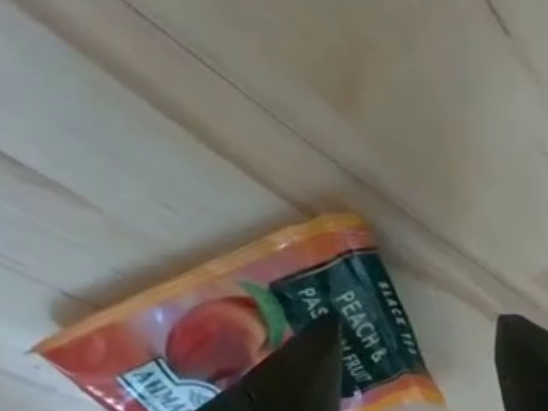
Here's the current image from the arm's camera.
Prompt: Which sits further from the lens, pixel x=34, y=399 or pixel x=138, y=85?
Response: pixel x=34, y=399

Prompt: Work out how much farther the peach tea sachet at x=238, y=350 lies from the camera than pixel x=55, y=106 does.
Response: around 2.4 cm

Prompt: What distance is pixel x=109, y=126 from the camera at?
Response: around 10.2 cm

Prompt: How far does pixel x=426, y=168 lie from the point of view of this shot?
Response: around 10.4 cm

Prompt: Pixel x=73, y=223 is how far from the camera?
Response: around 11.2 cm

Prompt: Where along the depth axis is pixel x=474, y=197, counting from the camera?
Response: around 10.7 cm

